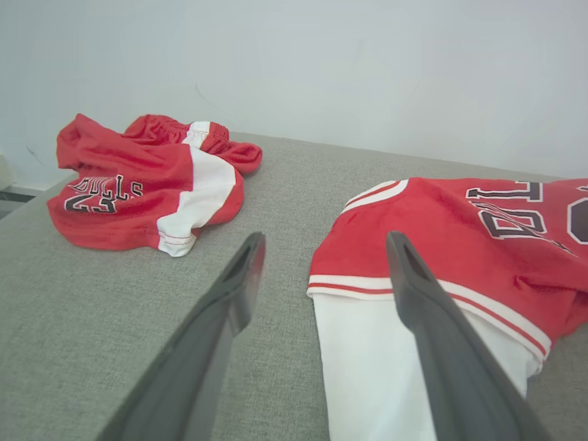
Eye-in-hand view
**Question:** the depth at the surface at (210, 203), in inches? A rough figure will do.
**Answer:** 11 inches

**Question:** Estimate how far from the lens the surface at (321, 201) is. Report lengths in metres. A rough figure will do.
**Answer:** 0.32 metres

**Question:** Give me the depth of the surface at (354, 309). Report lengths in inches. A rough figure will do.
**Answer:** 8 inches

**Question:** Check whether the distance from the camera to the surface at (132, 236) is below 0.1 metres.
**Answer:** no

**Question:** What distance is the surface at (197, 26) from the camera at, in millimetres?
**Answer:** 578 millimetres

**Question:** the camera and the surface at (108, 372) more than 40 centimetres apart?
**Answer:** no

